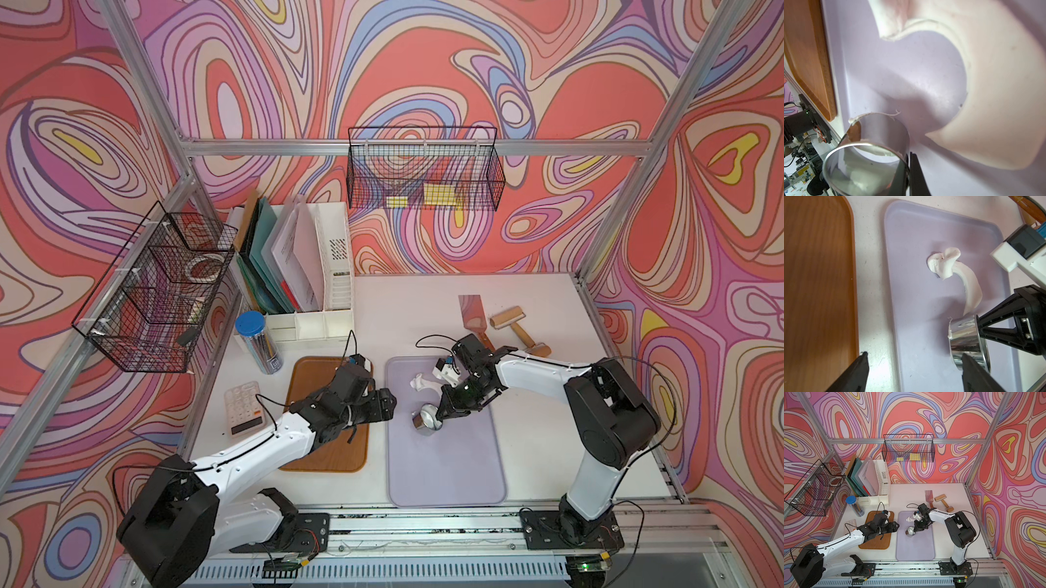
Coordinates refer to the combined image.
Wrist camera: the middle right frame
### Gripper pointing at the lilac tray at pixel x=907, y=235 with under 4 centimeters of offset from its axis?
no

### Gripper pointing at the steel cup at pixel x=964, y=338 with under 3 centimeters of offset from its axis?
no

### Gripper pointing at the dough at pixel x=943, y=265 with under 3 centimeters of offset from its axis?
no

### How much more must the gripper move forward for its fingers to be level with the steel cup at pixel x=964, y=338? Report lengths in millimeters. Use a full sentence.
Only counting the approach direction, the steel cup at pixel x=964, y=338 is forward of the fingertip plane by 60 millimeters.

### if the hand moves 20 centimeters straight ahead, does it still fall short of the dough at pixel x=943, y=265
no

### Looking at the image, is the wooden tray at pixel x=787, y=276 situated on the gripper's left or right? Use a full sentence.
To line up with the wooden tray at pixel x=787, y=276, the gripper must shift left.

